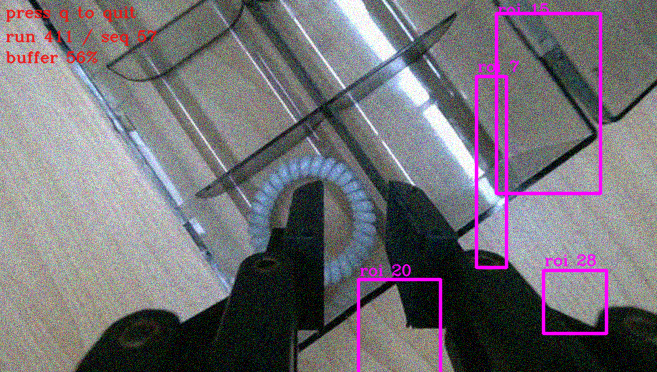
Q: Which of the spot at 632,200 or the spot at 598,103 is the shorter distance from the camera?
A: The spot at 598,103
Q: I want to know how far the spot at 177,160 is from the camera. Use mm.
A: 149 mm
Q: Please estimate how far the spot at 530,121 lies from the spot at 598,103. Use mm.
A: 43 mm
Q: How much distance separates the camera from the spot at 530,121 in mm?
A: 148 mm
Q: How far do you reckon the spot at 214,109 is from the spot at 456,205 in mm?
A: 112 mm
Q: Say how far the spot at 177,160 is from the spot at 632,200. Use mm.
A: 203 mm
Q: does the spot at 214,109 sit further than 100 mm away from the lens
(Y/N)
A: Y
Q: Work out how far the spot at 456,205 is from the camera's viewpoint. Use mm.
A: 142 mm
